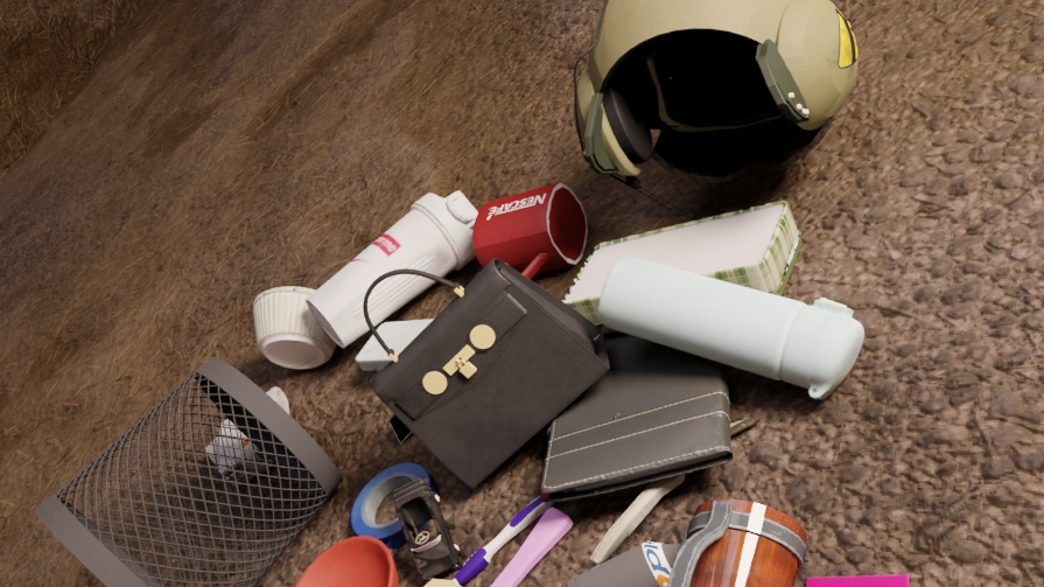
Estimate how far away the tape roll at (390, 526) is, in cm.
106.0
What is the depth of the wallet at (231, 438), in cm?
127.3
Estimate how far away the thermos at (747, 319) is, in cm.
88.2
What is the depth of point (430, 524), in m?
0.960
